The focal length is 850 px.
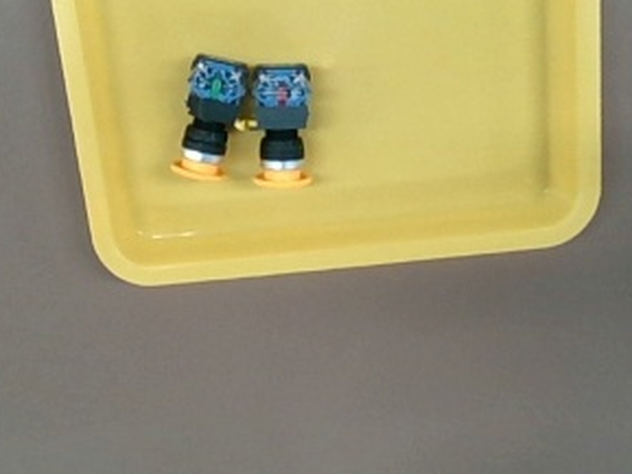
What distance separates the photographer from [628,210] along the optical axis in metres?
0.592

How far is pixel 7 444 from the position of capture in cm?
62.9

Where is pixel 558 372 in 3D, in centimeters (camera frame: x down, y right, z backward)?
(9.7, 17.4, -62.8)

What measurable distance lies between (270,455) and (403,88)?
0.947ft

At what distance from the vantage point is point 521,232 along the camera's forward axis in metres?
0.571

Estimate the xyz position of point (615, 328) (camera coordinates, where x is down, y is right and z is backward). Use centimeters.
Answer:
(6.4, 21.2, -62.0)

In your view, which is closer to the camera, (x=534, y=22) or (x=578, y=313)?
(x=534, y=22)

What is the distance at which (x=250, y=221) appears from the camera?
23.01 inches

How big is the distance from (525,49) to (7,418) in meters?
0.453

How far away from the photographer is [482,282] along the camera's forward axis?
23.80 inches

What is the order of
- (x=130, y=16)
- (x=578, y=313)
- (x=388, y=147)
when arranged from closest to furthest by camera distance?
(x=130, y=16)
(x=388, y=147)
(x=578, y=313)

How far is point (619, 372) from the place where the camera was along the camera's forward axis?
631 millimetres

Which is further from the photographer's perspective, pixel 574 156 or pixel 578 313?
pixel 578 313

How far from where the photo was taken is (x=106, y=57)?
543mm

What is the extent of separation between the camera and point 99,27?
53.5 centimetres

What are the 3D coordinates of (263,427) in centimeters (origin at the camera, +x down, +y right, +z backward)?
(14.0, -4.0, -63.3)

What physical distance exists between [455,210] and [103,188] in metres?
0.239

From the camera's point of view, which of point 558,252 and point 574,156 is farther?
point 558,252

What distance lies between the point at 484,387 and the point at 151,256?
10.17 inches

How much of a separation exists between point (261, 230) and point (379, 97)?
12.1 centimetres

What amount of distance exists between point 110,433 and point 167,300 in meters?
0.117

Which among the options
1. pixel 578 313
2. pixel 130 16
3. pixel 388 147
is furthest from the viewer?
pixel 578 313

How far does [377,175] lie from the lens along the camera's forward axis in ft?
1.896
